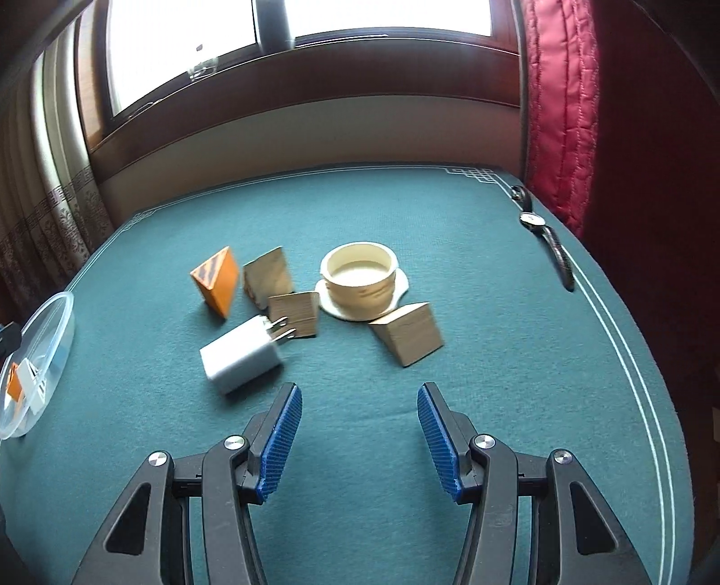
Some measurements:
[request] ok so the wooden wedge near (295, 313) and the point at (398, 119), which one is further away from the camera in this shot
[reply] the point at (398, 119)
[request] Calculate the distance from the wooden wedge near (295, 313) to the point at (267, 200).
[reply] approx. 0.245 meters
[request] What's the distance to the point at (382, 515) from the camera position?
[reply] approx. 0.097 meters
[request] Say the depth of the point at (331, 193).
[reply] approx. 0.325 meters
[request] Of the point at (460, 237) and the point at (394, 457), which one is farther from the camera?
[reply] the point at (460, 237)
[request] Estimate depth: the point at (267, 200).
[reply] approx. 0.336 meters
